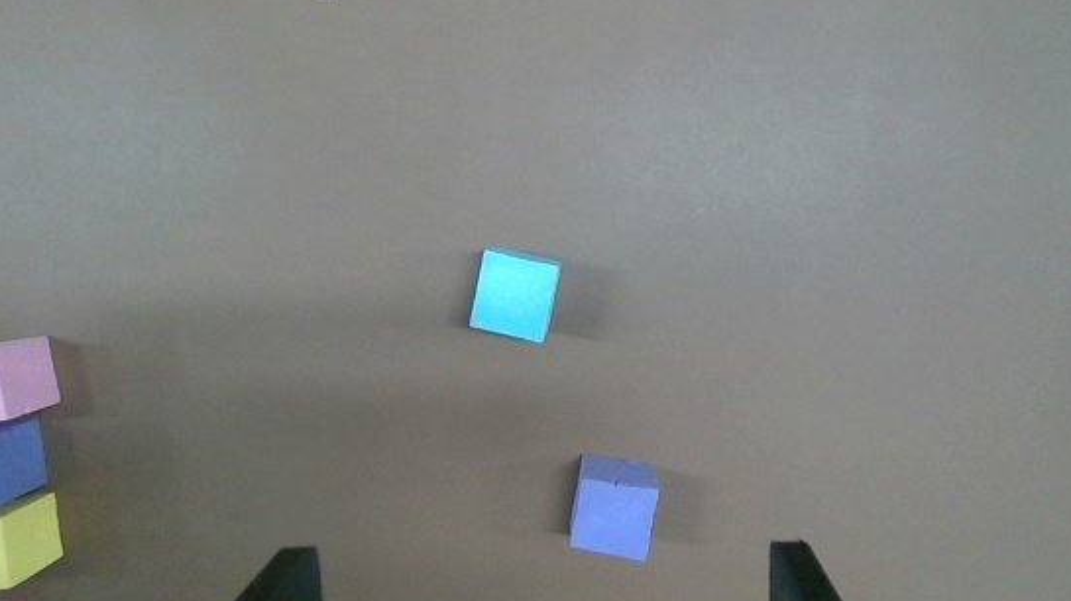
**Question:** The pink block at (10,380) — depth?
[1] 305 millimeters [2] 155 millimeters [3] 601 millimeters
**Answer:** [3]

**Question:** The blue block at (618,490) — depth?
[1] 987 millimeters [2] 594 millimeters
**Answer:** [2]

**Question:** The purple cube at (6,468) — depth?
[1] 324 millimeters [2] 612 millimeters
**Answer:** [2]

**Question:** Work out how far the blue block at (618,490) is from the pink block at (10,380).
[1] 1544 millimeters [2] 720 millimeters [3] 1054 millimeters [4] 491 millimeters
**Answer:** [4]

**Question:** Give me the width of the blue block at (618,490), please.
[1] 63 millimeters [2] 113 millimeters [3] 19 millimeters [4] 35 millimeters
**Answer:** [1]

